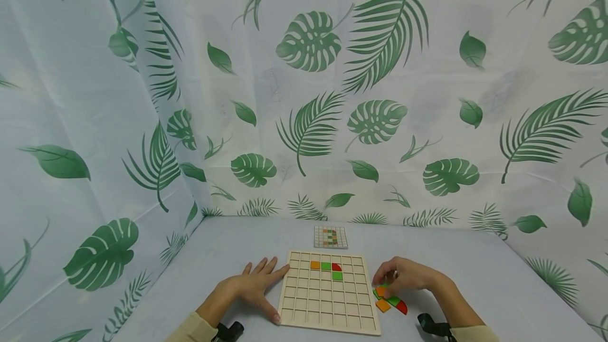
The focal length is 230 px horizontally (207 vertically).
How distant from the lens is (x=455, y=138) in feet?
1.984

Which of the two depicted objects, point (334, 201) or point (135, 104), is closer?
point (135, 104)

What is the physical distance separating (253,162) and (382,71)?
1.456 ft

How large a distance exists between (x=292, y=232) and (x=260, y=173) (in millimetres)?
248

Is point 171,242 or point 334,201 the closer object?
point 171,242

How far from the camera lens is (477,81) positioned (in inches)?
20.99

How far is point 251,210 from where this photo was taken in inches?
33.23

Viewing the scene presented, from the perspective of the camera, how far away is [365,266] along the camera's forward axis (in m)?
0.635

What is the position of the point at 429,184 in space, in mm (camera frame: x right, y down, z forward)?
(406, 45, 690)

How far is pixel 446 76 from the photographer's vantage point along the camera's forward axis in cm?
53.7

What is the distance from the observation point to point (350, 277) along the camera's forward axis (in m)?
0.602

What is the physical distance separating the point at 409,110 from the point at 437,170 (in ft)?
0.722

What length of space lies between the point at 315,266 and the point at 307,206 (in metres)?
0.238

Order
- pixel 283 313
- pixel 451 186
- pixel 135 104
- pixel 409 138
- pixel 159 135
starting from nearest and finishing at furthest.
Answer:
pixel 135 104 < pixel 159 135 < pixel 283 313 < pixel 409 138 < pixel 451 186

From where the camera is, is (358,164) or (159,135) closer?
(159,135)

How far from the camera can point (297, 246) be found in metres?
0.711

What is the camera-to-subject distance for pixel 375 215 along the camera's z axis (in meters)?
0.792

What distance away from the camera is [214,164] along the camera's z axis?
28.48 inches

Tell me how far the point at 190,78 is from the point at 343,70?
0.378m

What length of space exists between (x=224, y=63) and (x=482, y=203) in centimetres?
88.0

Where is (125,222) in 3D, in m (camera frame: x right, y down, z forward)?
(-0.329, 0.111, 0.447)

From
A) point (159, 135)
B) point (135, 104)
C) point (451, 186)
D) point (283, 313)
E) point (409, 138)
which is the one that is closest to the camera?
point (135, 104)

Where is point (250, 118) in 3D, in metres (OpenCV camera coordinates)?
(-0.128, -0.167, 0.660)
